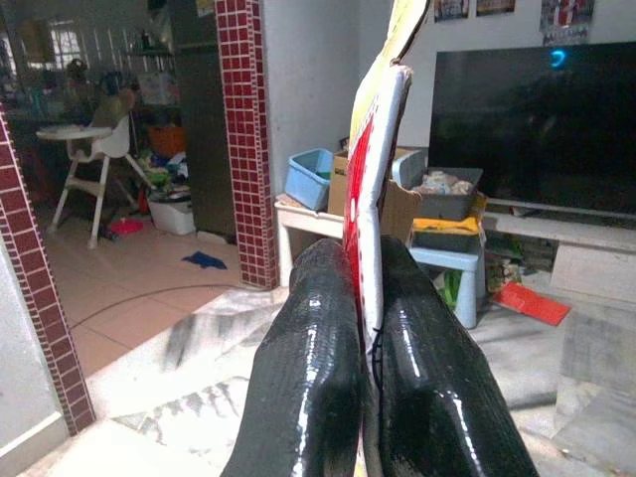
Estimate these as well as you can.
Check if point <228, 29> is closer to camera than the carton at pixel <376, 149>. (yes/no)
no
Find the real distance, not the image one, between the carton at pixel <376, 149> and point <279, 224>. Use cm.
I'd say 167.8 cm.
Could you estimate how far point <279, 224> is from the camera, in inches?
68.3 in.
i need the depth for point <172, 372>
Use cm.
Somewhere near 130.8 cm.
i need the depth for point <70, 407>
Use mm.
It's roughly 1058 mm from the lens.
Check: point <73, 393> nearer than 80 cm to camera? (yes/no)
no
